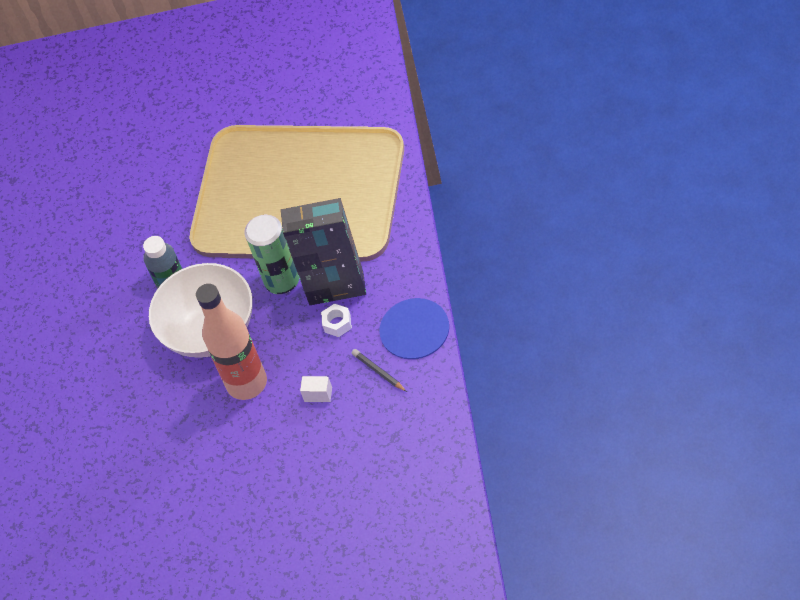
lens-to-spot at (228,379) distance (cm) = 252
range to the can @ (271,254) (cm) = 256
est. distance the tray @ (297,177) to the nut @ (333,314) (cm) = 26
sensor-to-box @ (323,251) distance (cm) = 253
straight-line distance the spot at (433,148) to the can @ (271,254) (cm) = 89
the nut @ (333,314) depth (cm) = 261
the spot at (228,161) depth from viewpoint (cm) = 280
